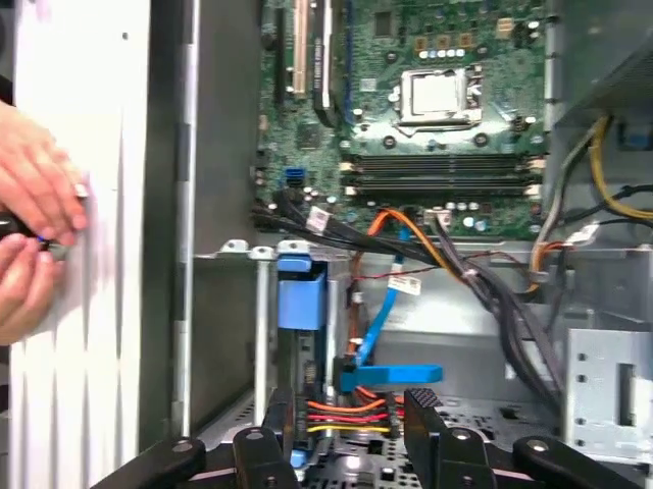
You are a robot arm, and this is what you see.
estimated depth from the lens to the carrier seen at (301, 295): 22.0 cm
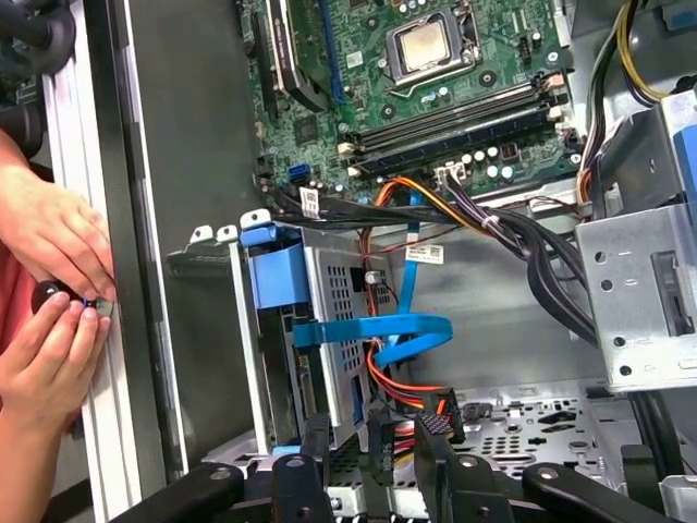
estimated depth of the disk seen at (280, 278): 21.0 cm
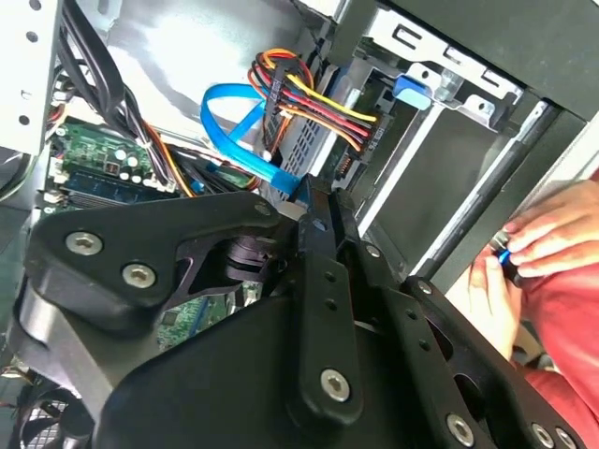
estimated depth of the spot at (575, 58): 15.5 cm
